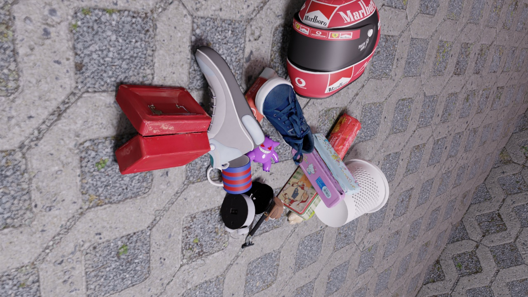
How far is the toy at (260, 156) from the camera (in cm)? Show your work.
Opposite edges: (277, 141), (258, 162)
Physical size ~ 7.6 cm
Apparent size = sqrt((277 - 258)**2 + (162 - 141)**2) = 28 px
Focal length ~ 380 px
Depth = focal length * physical size / apparent size = 380 * 7.6 / 28 = 103.1 cm
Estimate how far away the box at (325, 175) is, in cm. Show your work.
Opposite edges: (313, 134), (355, 193)
Physical size ~ 21.0 cm
Apparent size = sqrt((355 - 313)**2 + (193 - 134)**2) = 72 px
Depth = focal length * physical size / apparent size = 380 * 21.0 / 72 = 110.8 cm
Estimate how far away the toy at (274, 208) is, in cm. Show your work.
Opposite edges: (277, 197), (266, 221)
Physical size ~ 7.8 cm
Apparent size = sqrt((277 - 266)**2 + (221 - 197)**2) = 26 px
Depth = focal length * physical size / apparent size = 380 * 7.8 / 26 = 114.0 cm
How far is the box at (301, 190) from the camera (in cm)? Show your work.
Opposite edges: (308, 176), (285, 208)
Physical size ~ 11.7 cm
Apparent size = sqrt((308 - 285)**2 + (208 - 176)**2) = 39 px
Depth = focal length * physical size / apparent size = 380 * 11.7 / 39 = 114.0 cm
